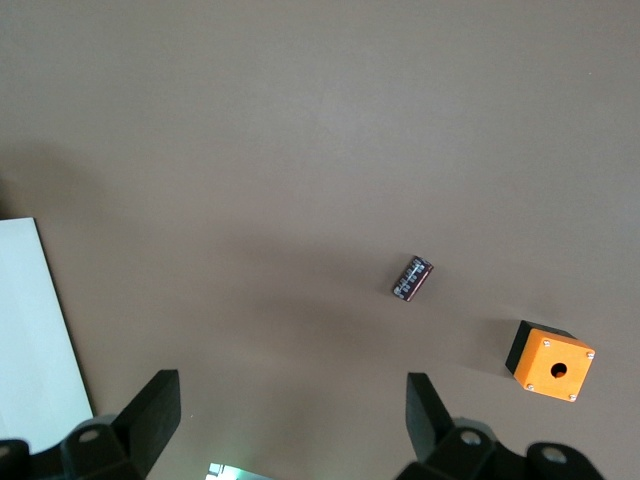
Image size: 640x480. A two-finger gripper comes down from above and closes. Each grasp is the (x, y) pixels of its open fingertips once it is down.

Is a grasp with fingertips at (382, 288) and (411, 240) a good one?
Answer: No

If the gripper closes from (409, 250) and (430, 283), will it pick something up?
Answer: Yes

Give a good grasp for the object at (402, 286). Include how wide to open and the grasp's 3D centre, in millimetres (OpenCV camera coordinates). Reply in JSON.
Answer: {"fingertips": [[397, 267], [425, 285]], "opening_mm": 47, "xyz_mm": [127, 51, 553]}

